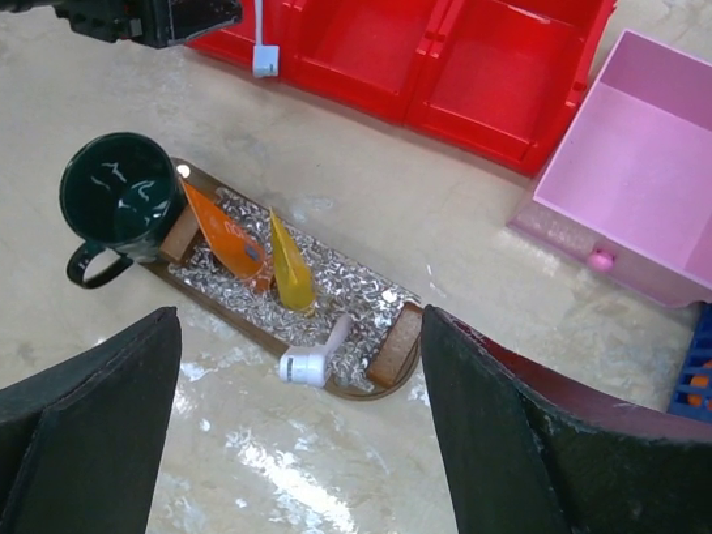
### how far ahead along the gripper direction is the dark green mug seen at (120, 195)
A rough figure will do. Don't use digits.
two hundred forty-five millimetres

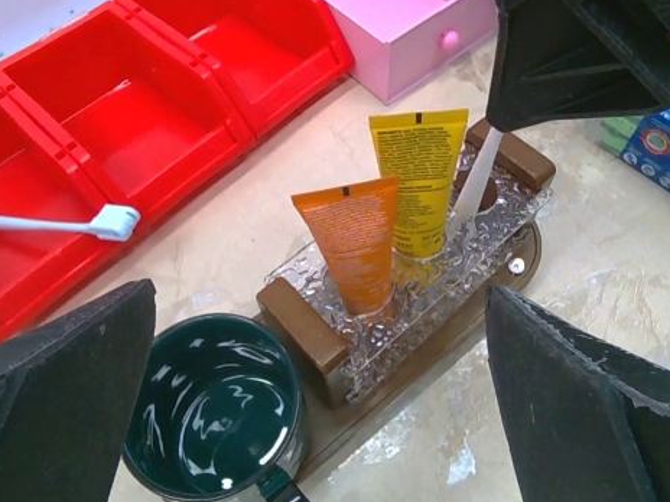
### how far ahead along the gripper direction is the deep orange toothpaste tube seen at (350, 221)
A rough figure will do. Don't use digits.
eighty-two millimetres

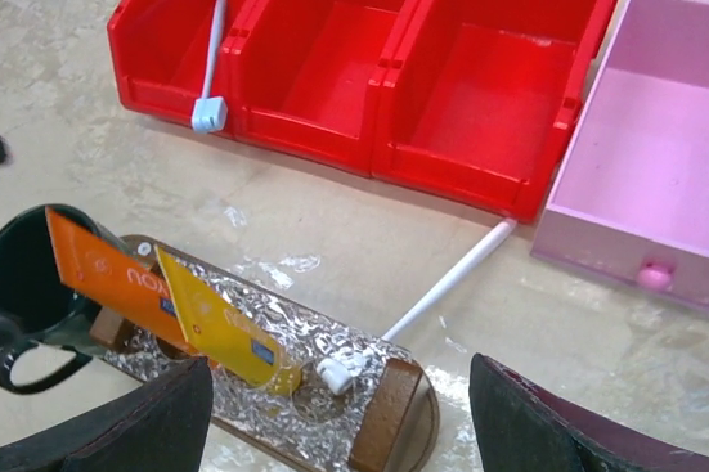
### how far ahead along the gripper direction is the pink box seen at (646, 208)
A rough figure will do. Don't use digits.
one hundred ninety-five millimetres

